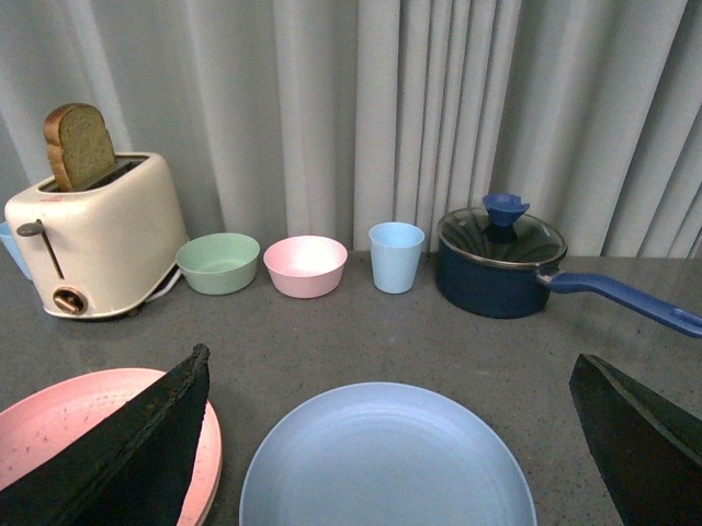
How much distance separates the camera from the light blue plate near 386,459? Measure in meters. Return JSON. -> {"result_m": 0.382}
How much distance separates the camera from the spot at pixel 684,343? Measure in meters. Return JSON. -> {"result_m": 0.523}
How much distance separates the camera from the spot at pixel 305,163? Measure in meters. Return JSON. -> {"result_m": 0.631}
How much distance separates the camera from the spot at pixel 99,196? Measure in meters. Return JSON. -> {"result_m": 0.488}
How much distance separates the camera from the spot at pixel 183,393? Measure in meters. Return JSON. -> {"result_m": 0.085}
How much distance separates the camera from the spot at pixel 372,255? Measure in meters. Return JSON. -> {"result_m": 0.601}
